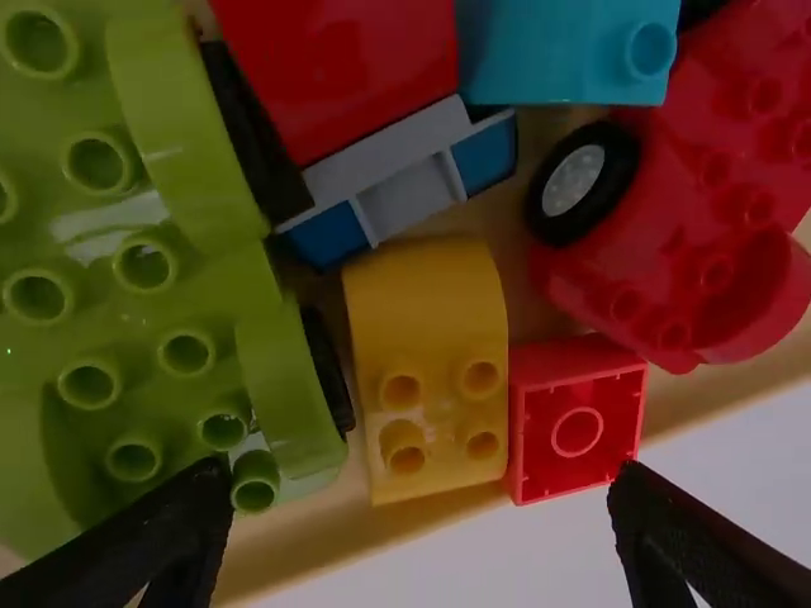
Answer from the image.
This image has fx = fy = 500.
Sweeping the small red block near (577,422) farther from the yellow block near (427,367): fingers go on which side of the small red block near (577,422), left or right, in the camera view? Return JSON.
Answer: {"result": "left"}
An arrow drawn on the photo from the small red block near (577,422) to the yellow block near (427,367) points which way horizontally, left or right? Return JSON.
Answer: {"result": "left"}
